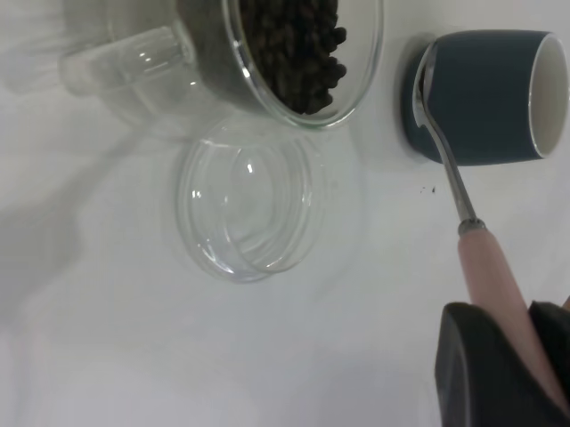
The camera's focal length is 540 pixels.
Weighing the bowl at <422, 89> against the coffee beans at <295, 54> for camera distance, the nearer is the coffee beans.
Of the pair the spot at <83, 321> and the spot at <255, 337>, the one farther out is the spot at <255, 337>.
The z-distance from the camera to the spot at <142, 119> is 9 inches.
Looking through the camera, the spot at <46, 403> is about 9 inches away.
The camera is separated from the spot at <238, 262> by 11 inches.
From the lens, the spot at <62, 135> is about 8 inches away.
The distance between the lens and the spot at <83, 223> is 9 inches.
